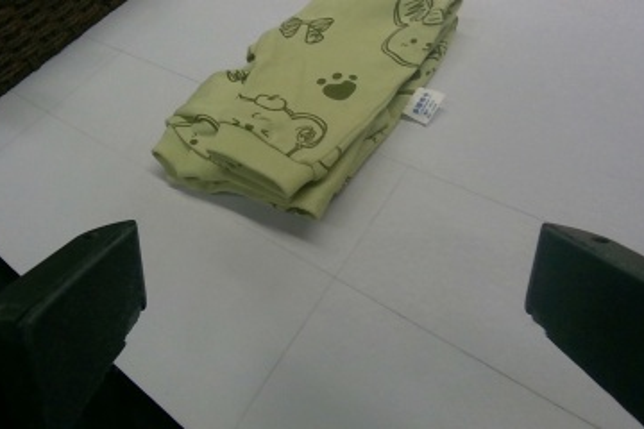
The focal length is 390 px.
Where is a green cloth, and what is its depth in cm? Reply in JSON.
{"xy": [278, 127], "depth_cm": 24.3}
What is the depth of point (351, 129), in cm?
23.9
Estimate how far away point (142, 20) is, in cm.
40.1
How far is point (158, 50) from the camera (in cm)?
37.0
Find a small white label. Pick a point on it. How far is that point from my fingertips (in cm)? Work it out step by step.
Where the fingertips would meet: pixel (328, 243), depth ≈ 11.2 cm
Small white label: pixel (426, 100), depth ≈ 27.3 cm
Forward = object depth - fingertip depth = 27.3 - 11.2 = 16.1 cm
Right of the fingertips ≈ 8.2 cm
Down from the fingertips ≈ -8.9 cm
Total distance = √(forward² + right² + down²) = √(16.1² + 8.2² + (-8.9)²) = 20.1 cm
